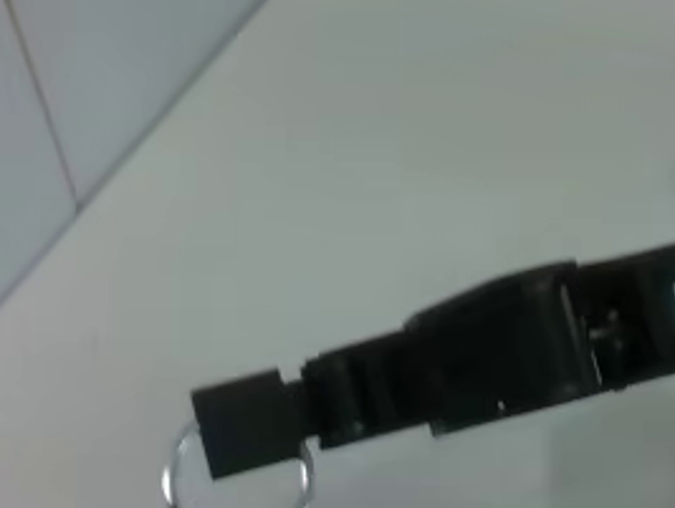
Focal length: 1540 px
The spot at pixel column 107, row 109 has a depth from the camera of 0.617m.
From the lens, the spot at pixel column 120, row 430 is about 0.531m away.
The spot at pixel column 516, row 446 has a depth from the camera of 0.504m.
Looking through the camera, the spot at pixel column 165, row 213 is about 0.613m away.
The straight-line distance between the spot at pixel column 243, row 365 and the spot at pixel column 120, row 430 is 0.049m.
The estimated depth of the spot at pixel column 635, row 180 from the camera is 0.593m.
